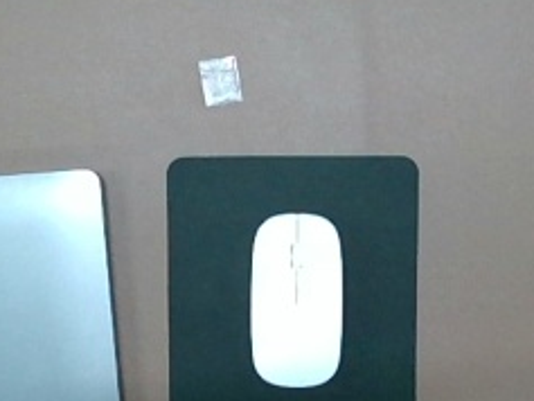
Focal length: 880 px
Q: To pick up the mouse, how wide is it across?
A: about 0.058 meters
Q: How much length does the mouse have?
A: about 0.113 meters
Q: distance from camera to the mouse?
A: about 0.563 meters
